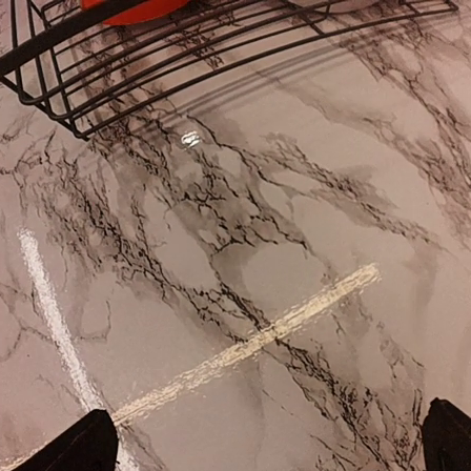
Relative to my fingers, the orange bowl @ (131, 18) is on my left.
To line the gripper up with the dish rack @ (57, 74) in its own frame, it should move 18.0cm left and 11.1cm up.
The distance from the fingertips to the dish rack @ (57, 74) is 31.6cm.
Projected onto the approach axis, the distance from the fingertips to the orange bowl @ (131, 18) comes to 25.3cm.
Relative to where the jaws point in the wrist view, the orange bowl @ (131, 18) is 15.2cm up.
